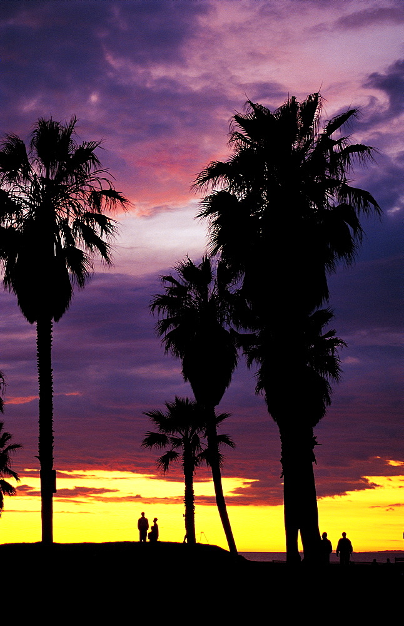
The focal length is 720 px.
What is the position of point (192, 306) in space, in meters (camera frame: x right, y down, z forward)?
(-0.44, -0.32, 35.06)

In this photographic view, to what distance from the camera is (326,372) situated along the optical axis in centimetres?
2991

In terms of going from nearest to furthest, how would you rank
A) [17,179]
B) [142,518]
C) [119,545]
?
1. [119,545]
2. [17,179]
3. [142,518]

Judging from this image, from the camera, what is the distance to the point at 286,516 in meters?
28.4

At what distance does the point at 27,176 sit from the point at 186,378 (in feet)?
40.6

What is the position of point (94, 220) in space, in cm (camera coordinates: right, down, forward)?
(-388, -334, 2609)

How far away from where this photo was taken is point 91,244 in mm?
25891

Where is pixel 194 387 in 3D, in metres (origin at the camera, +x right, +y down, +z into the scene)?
(-0.36, 3.44, 33.16)

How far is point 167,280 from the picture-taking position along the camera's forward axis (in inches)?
1409

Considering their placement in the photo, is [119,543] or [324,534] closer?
[119,543]

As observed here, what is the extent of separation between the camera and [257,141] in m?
21.8

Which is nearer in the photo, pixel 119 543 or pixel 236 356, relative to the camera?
pixel 119 543

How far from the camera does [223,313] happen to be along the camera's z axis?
113 ft

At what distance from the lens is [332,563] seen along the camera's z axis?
33.8 meters

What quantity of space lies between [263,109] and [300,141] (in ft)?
4.93

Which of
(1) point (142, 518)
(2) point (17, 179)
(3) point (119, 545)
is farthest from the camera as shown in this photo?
(1) point (142, 518)

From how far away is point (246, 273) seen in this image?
21.1 meters

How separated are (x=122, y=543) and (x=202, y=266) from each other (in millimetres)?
17803

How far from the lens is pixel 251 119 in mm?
21906

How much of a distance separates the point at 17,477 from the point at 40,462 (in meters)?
22.9

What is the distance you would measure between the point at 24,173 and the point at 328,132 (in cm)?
1065

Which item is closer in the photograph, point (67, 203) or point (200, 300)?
point (67, 203)

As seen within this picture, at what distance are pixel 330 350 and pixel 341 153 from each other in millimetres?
10840
